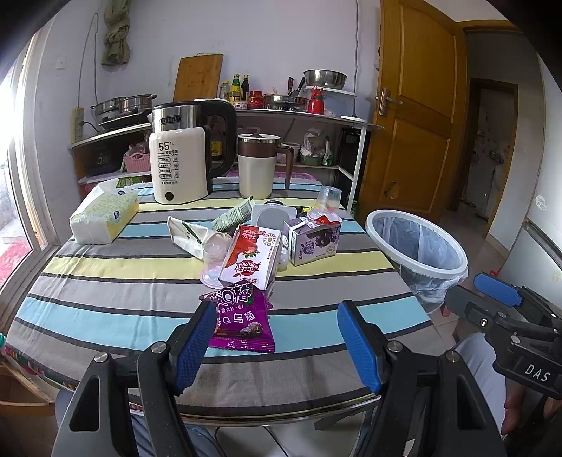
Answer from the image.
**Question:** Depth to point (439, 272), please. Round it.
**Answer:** 28 centimetres

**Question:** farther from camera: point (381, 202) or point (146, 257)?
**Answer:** Point (381, 202)

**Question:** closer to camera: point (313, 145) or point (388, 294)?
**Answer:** Point (388, 294)

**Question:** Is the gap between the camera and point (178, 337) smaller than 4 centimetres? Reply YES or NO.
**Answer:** NO

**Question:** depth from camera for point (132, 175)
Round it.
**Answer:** 96 centimetres

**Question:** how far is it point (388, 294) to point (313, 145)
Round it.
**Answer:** 124 centimetres

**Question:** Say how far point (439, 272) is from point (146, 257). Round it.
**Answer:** 45 centimetres

